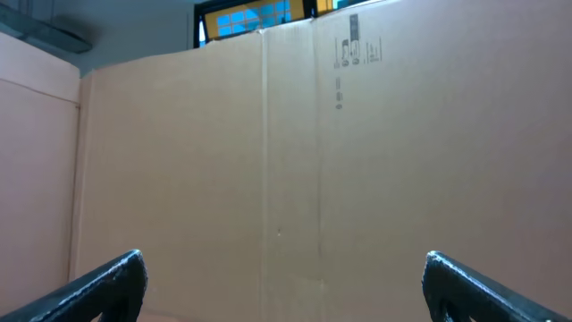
### Estimate how far from the lens the tall tan cardboard wall at pixel (411, 180) is.
Roughly 60.6 centimeters.

### Which is nearest the camera out of the spot at (79, 127) and the spot at (173, 150)?
It's the spot at (173, 150).

### depth of the spot at (104, 104)
The depth is 96.3 centimeters.

### Which one is closer to the lens, the spot at (235, 52) or the spot at (402, 267), in this image?
The spot at (402, 267) is closer to the camera.

### Estimate depth: the spot at (140, 205).
85.5 centimeters, roughly.

### How far away does the spot at (459, 152) sit from the point where this was shot?
The depth is 57.9 centimeters.

### distance from the spot at (235, 52) to the tall tan cardboard wall at pixel (411, 180)?
About 55.8 centimeters, straight-line.

